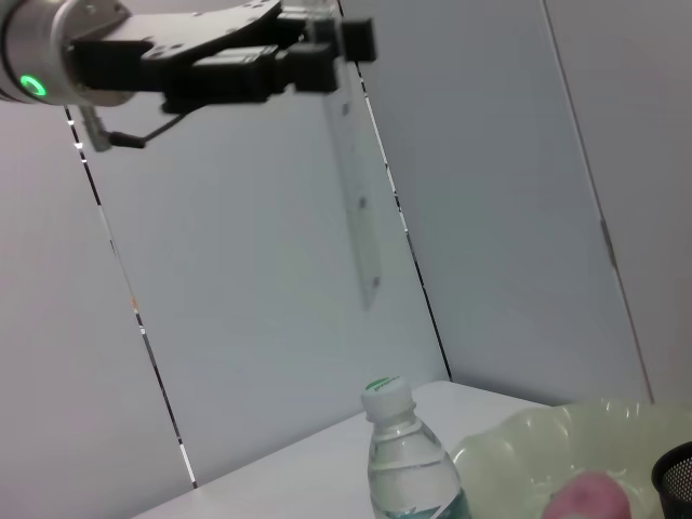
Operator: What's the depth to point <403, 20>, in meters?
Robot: I'd estimate 0.828 meters.
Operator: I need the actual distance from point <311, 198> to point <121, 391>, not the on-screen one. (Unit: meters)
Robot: Best guess: 0.365 meters.
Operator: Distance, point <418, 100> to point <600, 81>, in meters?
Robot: Just about 0.310 meters.
